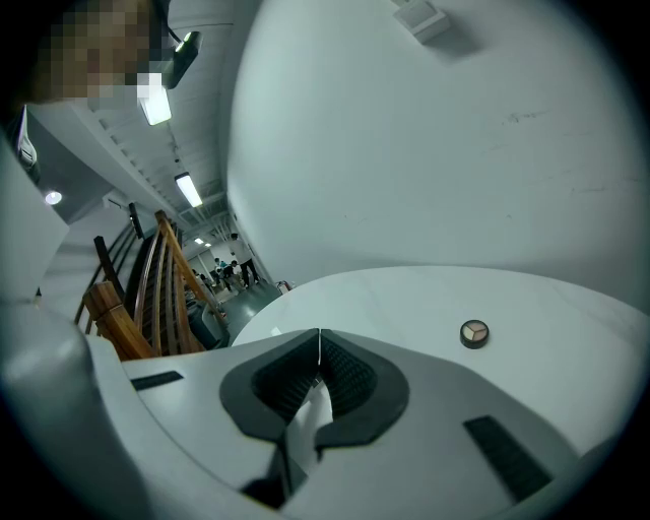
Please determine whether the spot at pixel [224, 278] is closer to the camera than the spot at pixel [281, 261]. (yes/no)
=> no
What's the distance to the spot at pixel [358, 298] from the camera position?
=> 44.7 centimeters
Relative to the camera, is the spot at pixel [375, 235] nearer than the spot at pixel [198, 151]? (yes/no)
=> yes
